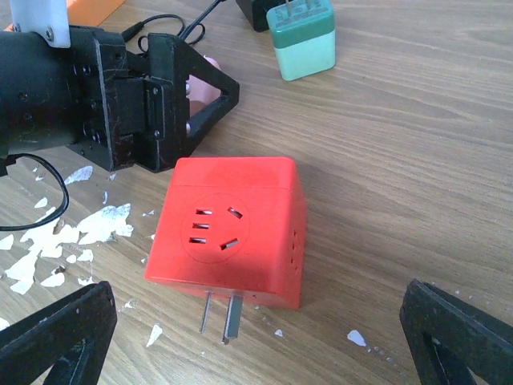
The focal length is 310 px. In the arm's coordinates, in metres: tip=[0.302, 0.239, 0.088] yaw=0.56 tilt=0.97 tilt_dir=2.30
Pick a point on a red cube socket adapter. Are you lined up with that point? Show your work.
Red cube socket adapter: at (232, 228)
Where the gripper would land, going straight down: (295, 324)
Error right in the image ~ -0.015 m
Error up in the image ~ 0.033 m
Image right, in the arm's axes = (cos(yaw), sin(yaw)) = (cos(0.56), sin(0.56)) = (0.847, 0.531)
Image up, in the arm's axes = (-sin(yaw), cos(yaw)) = (-0.531, 0.847)
Move = error right * image right + error up * image up = -0.015 * (0.847, 0.531) + 0.033 * (-0.531, 0.847) = (-0.030, 0.020) m
New position = tip + move = (0.302, 0.239) + (-0.030, 0.020) = (0.272, 0.259) m
Distance to move = sqrt((-0.030)**2 + 0.020**2) = 0.036 m
Lined up (within 0.02 m)? 0.036 >= 0.02, so no
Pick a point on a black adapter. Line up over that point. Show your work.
Black adapter: at (257, 18)
Where the gripper would land, going straight down: (295, 324)
Error right in the image ~ -0.012 m
Error up in the image ~ 0.227 m
Image right, in the arm's axes = (cos(yaw), sin(yaw)) = (cos(0.56), sin(0.56)) = (0.847, 0.531)
Image up, in the arm's axes = (-sin(yaw), cos(yaw)) = (-0.531, 0.847)
Move = error right * image right + error up * image up = -0.012 * (0.847, 0.531) + 0.227 * (-0.531, 0.847) = (-0.131, 0.186) m
New position = tip + move = (0.302, 0.239) + (-0.131, 0.186) = (0.171, 0.425) m
Distance to move = sqrt((-0.131)**2 + 0.186**2) = 0.228 m
Lined up already (within 0.02 m)? 0.228 >= 0.02, so no
